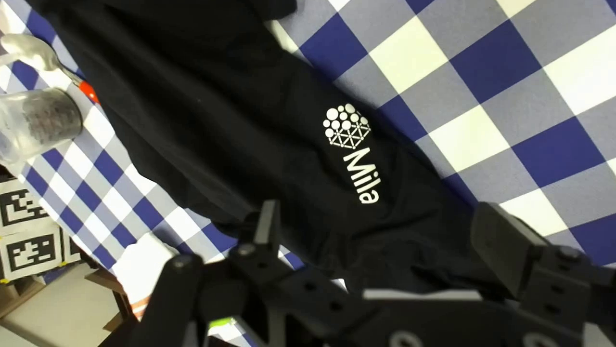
Is the spot at (327, 307) further back in the scene than the spot at (450, 272)?
Answer:
No.
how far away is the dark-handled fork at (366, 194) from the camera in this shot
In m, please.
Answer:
I can't answer that: there isn't a dark-handled fork in the photo.
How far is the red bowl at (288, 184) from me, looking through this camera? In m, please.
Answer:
I can't tell, because I don't see any red bowl.
Locate a black cloth with one point.
Answer:
(250, 140)
Compute the depth of the spot at (44, 323) in camera coordinates. In m, please.
Answer:
1.510 metres.
